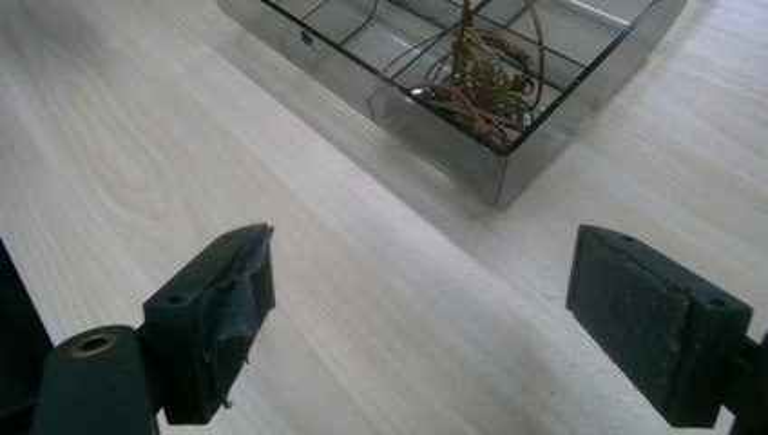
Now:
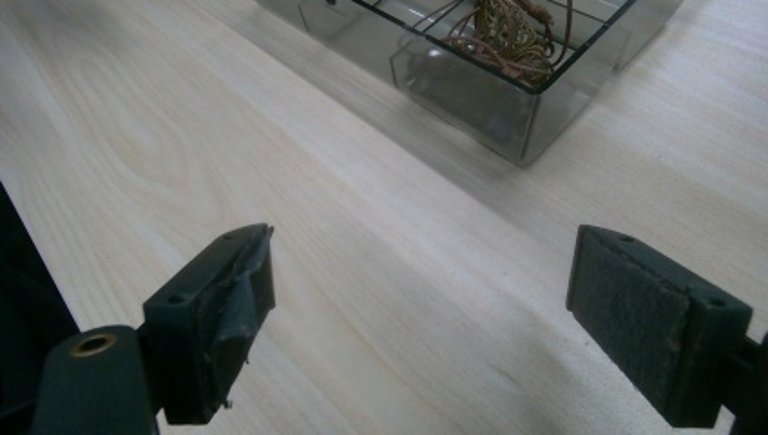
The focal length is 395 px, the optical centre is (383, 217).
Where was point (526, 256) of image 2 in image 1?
[497, 302]
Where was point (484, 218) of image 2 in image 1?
[459, 261]
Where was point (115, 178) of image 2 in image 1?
[98, 209]
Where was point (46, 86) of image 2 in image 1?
[31, 108]
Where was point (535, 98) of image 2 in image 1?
[503, 159]
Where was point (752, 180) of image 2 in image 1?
[722, 227]
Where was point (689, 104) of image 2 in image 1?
[666, 144]
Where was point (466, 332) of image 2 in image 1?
[436, 379]
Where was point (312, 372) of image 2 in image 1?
[287, 415]
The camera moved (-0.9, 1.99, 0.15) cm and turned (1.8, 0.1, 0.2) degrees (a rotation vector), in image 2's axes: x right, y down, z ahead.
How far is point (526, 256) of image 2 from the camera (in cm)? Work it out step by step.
Match in image 1: (497, 302)
Lens distortion: small
With the camera's turn undone = (497, 302) rotated by (-1.8, -0.1, -0.2) degrees = (497, 315)
Parallax in y = 315 - 256 = 59 px
Pixels from centre = 315 - 217 = 98 px
Depth = (focal length * move down - pixels from centre * move ahead) / parallax = (395 * 1.99 - 98 * 0.15) / 59 = (786.05 - 14.7) / 59 = 771.35 / 59 = 13.1 cm
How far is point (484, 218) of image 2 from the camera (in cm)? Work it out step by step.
Match in image 1: (459, 261)
Lens distortion: small
With the camera's turn undone = (459, 261) rotated by (-1.8, -0.1, -0.2) degrees = (459, 273)
Parallax in y = 273 - 218 = 55 px
Pixels from centre = 273 - 217 = 56 px
Depth = (focal length * move down - pixels from centre * move ahead) / parallax = (395 * 1.99 - 56 * 0.15) / 55 = (786.05 - 8.4) / 55 = 777.65 / 55 = 14.1 cm
